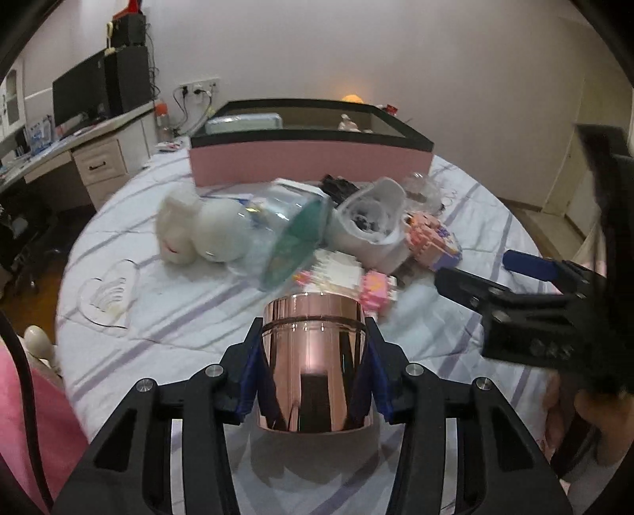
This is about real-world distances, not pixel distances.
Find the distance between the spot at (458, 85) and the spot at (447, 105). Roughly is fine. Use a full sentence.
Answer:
The estimated distance from the spot at (447, 105) to the spot at (458, 85) is 19 cm.
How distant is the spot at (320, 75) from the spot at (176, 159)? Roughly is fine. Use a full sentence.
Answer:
The spot at (176, 159) and the spot at (320, 75) are 119 cm apart.
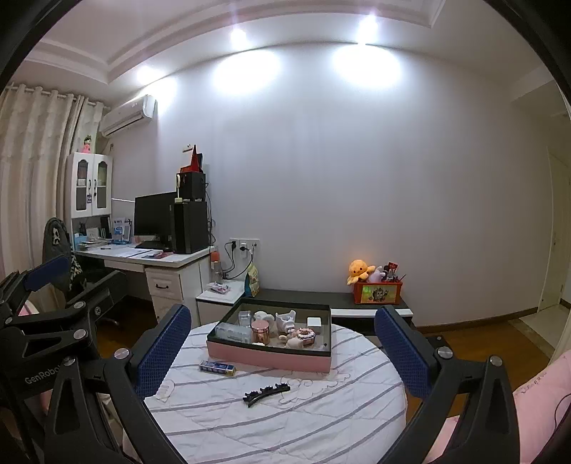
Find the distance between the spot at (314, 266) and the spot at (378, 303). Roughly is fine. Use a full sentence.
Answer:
The estimated distance from the spot at (378, 303) to the spot at (314, 266) is 53 cm.
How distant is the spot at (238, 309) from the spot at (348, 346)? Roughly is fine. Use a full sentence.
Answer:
The spot at (348, 346) and the spot at (238, 309) are 33 cm apart.
